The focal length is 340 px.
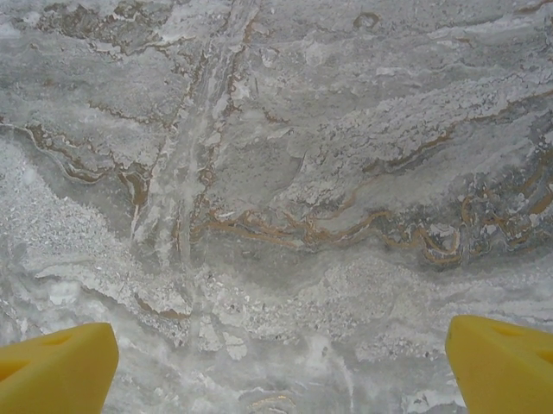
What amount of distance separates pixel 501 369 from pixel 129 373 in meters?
0.199

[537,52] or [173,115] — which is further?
[173,115]

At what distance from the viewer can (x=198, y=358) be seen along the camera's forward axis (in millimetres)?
192

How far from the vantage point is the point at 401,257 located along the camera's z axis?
17.6 cm

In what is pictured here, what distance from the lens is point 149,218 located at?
0.215 m

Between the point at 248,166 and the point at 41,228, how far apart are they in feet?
0.515

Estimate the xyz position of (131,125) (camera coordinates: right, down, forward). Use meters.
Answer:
(-0.100, -0.055, 0.229)

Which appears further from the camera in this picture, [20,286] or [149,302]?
[20,286]

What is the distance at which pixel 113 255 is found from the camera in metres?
0.217

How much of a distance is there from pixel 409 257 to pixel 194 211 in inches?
4.97

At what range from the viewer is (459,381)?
0.090 m

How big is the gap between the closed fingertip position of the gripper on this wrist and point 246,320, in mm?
101

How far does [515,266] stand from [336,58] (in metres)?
0.149

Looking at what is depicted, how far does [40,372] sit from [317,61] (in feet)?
0.649

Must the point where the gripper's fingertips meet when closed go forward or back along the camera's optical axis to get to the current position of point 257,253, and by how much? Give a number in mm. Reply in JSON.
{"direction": "forward", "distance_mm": 100}

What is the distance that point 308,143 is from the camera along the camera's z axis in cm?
19.8

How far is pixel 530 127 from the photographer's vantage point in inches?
6.75

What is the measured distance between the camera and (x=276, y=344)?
183 mm

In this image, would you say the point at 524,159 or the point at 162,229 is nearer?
the point at 524,159

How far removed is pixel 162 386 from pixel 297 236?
11.8 cm

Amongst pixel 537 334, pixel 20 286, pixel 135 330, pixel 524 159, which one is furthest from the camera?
pixel 20 286

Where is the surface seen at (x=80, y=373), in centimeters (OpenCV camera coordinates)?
(-4.7, 4.0, 7.9)

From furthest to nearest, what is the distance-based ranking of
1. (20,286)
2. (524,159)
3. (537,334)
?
(20,286)
(524,159)
(537,334)

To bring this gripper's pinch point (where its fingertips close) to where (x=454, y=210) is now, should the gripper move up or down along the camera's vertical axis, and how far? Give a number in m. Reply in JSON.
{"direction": "up", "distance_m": 0.033}

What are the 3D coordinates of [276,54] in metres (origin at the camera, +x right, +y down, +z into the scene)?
(-0.001, -0.096, 0.212)

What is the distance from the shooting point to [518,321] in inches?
6.25

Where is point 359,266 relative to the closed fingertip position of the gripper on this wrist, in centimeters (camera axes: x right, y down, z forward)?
(4.3, -0.3, 8.6)
